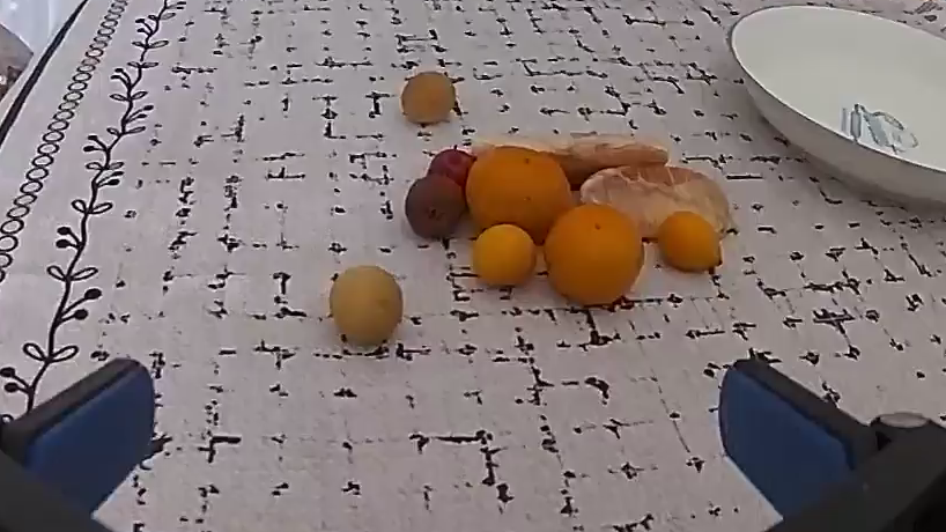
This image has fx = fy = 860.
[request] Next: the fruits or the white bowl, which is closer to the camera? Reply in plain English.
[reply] Of the two, the fruits and the white bowl, the one nearest the camera is the fruits.
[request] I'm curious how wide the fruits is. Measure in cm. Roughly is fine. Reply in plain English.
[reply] The fruits is roughly 4 cm across.
